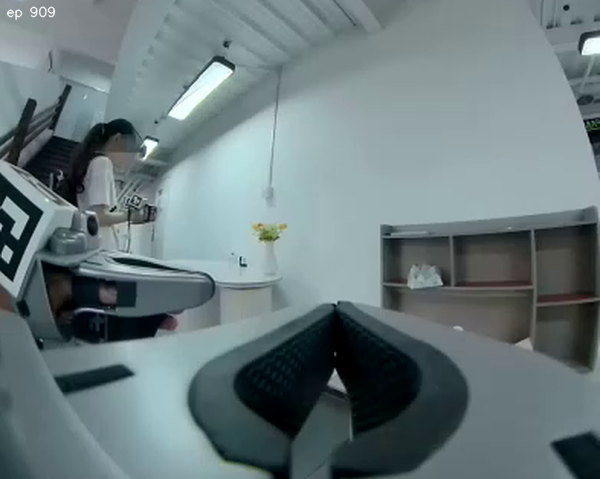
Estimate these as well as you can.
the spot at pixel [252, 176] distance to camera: 194 cm.
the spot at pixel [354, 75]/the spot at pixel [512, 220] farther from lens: The spot at pixel [354, 75].
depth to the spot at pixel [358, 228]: 122 cm.
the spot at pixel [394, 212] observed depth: 107 cm.
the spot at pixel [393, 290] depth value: 109 cm.
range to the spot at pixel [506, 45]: 58 cm.
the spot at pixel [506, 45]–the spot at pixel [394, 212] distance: 106 cm.
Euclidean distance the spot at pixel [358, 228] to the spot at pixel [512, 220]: 75 cm.
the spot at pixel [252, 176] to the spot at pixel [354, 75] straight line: 116 cm.
